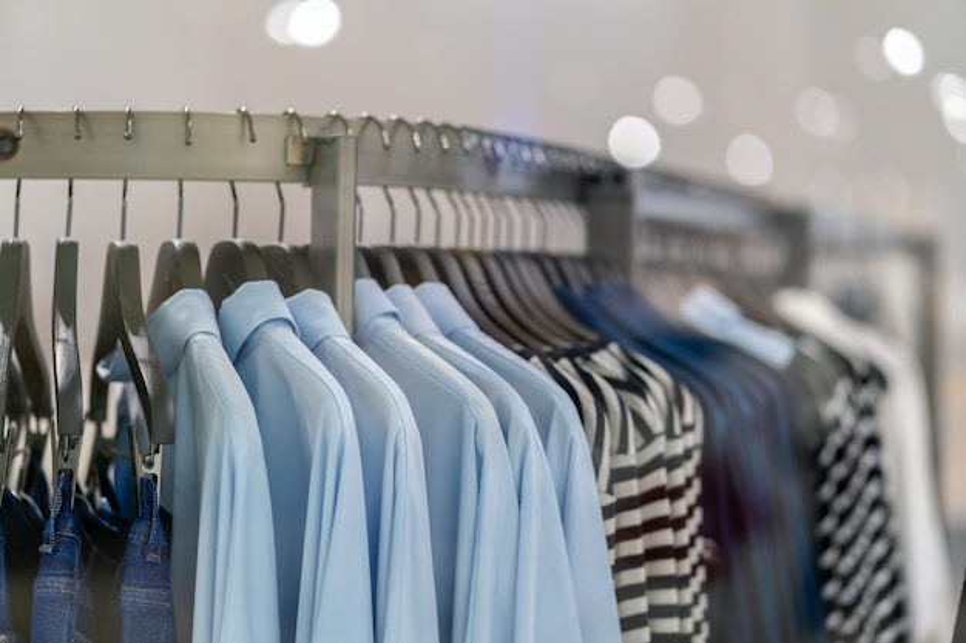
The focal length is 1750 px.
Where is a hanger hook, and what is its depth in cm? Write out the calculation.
Pixel: (124, 210)
Endpoints: (124, 179), (124, 239)
Size in pixels = 239 - 179 = 60 px
Physical size ~ 4.7 cm
Depth = focal length * physical size / size in pixels = 1750 * 4.7 / 60 = 137.1 cm
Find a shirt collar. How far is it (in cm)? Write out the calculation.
Pixel: (168, 333)
Endpoints: (105, 380), (210, 301)
Size in pixels = sqrt((210 - 105)**2 + (380 - 301)**2) = 131 px
Physical size ~ 10.1 cm
Depth = focal length * physical size / size in pixels = 1750 * 10.1 / 131 = 134.9 cm
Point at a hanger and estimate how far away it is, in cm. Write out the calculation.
Pixel: (131, 346)
Endpoints: (125, 179), (147, 469)
Size in pixels = sqrt((147 - 125)**2 + (469 - 179)**2) = 291 px
Physical size ~ 22.0 cm
Depth = focal length * physical size / size in pixels = 1750 * 22.0 / 291 = 132.3 cm
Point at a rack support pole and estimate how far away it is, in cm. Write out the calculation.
Pixel: (334, 219)
Endpoints: (332, 136), (351, 332)
Size in pixels = sqrt((351 - 332)**2 + (332 - 136)**2) = 197 px
Physical size ~ 16.0 cm
Depth = focal length * physical size / size in pixels = 1750 * 16.0 / 197 = 142.1 cm
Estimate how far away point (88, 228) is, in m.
1.433
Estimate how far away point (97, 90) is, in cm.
141.6
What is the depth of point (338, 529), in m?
1.251
